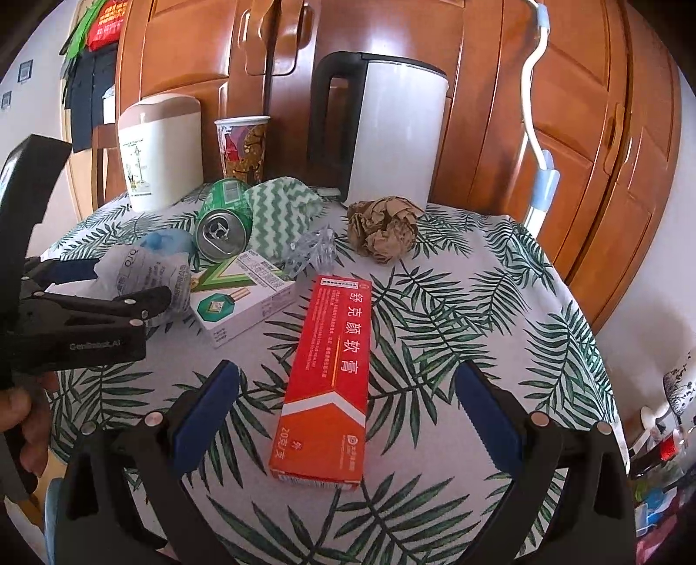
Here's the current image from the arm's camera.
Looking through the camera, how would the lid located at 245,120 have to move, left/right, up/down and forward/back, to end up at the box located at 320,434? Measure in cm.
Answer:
13.1 to the right / 30.7 down / 20.2 back
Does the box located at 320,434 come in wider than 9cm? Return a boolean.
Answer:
false
